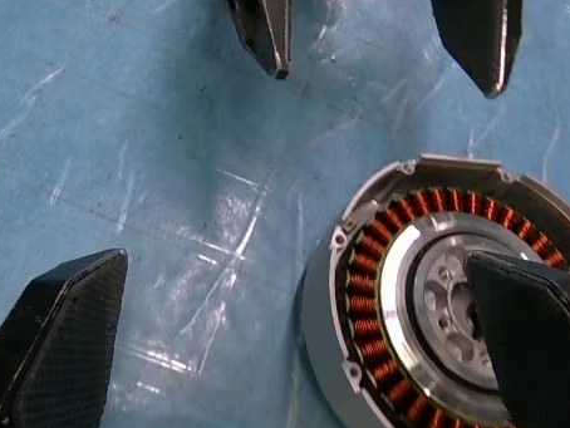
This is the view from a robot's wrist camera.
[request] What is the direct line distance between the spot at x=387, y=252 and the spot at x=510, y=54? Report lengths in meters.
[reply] 0.063 meters
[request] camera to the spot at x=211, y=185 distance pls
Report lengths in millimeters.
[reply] 163 millimeters
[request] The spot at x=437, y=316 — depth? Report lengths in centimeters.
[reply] 12.8 centimeters
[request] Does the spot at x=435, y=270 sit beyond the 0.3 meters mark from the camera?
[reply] no
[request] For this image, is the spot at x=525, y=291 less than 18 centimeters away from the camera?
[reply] yes
